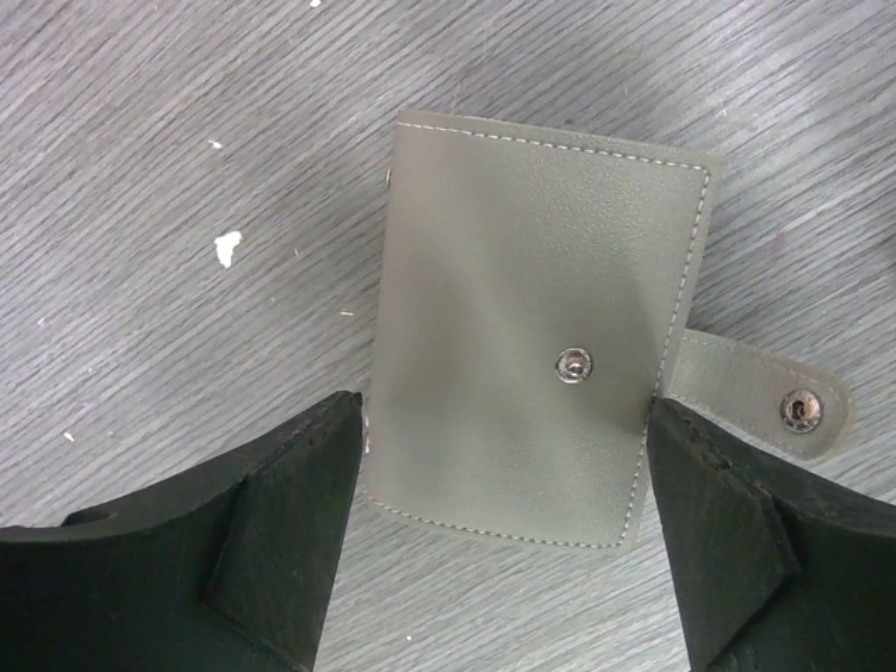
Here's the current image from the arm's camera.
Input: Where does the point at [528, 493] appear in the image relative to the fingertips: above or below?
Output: below
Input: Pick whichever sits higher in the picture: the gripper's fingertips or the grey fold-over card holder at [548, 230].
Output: the grey fold-over card holder at [548, 230]
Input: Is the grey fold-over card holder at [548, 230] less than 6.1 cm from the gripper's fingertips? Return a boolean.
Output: true
